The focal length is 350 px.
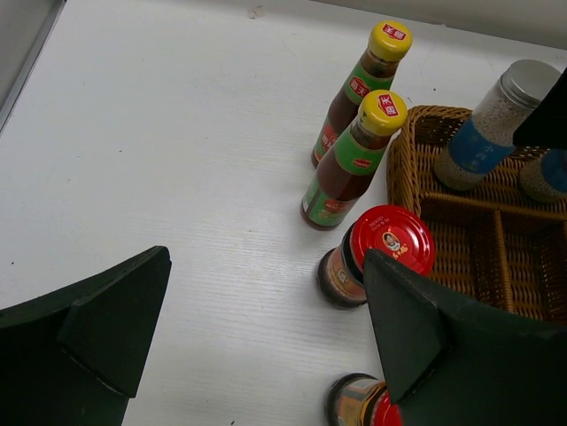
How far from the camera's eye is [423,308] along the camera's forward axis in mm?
87

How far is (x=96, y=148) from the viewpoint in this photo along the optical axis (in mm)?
411

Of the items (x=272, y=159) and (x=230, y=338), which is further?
(x=272, y=159)

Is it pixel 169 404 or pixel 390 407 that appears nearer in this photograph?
pixel 390 407

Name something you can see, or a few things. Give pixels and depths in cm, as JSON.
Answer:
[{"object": "red-lidded jars", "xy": [399, 230], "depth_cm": 26.8}]

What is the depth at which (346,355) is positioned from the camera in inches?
13.99

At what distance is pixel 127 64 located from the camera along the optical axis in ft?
1.519

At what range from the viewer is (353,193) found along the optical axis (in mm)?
317

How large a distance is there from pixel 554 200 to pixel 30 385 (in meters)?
0.541

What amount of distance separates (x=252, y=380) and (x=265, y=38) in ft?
1.493

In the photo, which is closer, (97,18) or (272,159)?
(272,159)

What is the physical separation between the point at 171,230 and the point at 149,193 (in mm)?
53

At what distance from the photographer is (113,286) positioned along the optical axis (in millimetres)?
102

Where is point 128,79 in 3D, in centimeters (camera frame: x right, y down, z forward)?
(-19.4, -18.0, 45.4)

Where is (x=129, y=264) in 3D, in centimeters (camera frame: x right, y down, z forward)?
(-5.0, 1.7, 11.9)

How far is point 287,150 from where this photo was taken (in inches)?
17.34

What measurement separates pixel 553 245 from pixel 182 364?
429 mm

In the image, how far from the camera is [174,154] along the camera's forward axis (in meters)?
0.419
